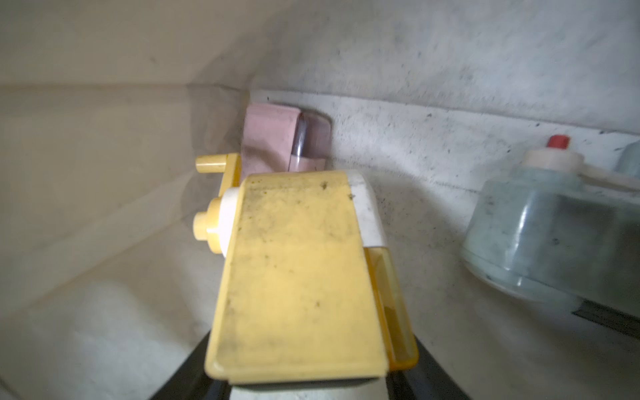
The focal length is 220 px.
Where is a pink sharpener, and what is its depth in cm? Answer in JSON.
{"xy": [270, 138], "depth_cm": 18.5}
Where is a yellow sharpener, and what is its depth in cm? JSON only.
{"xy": [294, 270], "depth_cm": 7.3}
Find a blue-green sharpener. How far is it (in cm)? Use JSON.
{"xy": [537, 242], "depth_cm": 12.9}
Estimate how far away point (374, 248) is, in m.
0.08
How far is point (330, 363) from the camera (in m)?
0.06
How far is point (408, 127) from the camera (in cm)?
18.5
